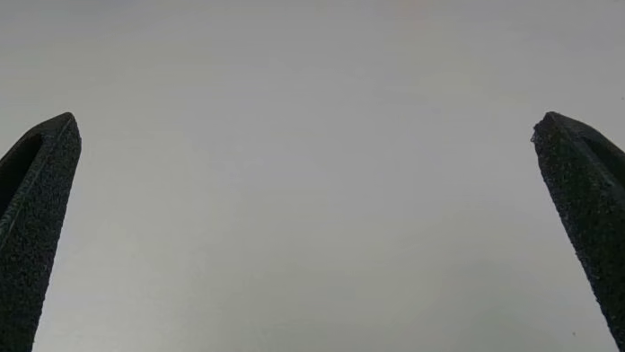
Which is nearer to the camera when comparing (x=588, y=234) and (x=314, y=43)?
(x=588, y=234)

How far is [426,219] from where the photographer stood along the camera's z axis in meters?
0.287

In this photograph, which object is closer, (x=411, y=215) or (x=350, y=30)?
(x=411, y=215)

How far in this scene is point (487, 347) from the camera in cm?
23.7

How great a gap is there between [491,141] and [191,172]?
167 millimetres

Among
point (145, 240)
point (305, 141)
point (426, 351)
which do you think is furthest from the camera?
point (305, 141)

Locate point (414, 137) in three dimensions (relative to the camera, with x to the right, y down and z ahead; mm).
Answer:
(57, -22, 331)

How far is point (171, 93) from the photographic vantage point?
1.156 feet

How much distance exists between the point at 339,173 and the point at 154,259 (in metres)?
0.105

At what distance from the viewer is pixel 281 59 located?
1.268 ft

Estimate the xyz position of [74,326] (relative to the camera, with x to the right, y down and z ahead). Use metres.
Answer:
(-0.098, 0.062, 0.233)

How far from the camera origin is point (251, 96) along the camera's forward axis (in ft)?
1.162

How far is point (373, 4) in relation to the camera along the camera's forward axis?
44.7 centimetres

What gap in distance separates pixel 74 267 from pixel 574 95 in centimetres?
30.5

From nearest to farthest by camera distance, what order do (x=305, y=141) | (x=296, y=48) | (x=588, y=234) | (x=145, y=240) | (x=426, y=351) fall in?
(x=588, y=234) → (x=426, y=351) → (x=145, y=240) → (x=305, y=141) → (x=296, y=48)

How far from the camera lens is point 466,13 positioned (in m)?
0.442

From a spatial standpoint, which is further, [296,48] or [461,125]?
[296,48]

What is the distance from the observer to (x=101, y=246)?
0.263m

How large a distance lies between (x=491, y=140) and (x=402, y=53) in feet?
0.324

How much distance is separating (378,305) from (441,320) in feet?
0.085

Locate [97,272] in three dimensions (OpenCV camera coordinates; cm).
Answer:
(-9.6, 4.3, 25.3)

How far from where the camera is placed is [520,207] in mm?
296

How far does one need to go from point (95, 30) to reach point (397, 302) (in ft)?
0.967
